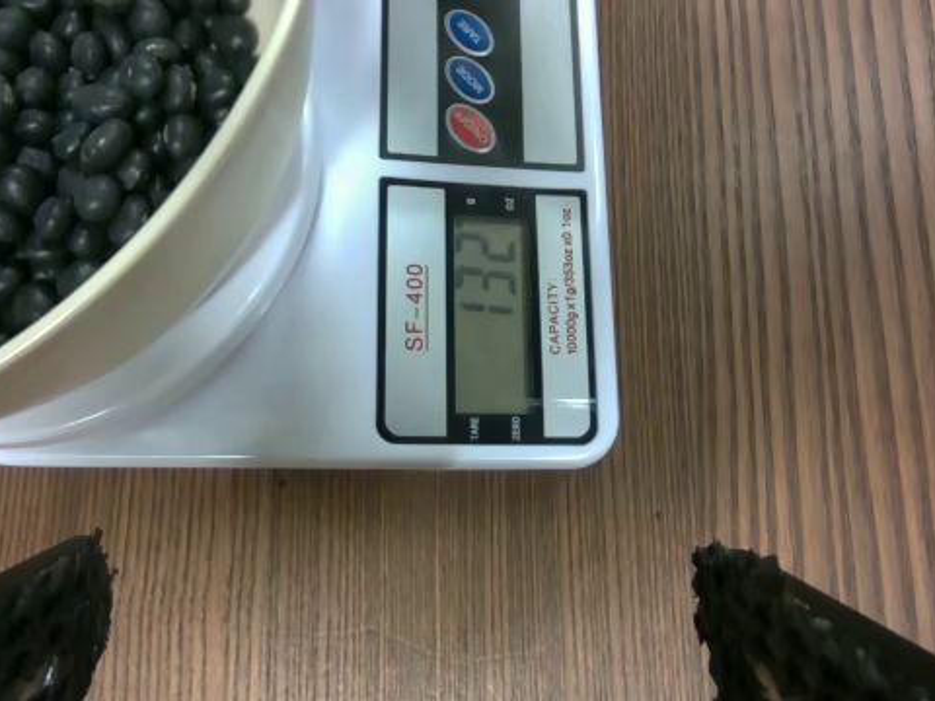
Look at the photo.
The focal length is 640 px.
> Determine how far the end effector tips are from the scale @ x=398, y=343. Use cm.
7.1 cm
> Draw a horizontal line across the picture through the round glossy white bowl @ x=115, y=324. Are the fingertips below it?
yes
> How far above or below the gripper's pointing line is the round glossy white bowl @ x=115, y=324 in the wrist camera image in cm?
up: 3.9 cm
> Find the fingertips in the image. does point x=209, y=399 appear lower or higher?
higher
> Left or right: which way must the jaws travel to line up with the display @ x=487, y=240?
right
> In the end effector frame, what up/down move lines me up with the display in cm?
up: 2.6 cm
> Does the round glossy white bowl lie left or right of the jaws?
left
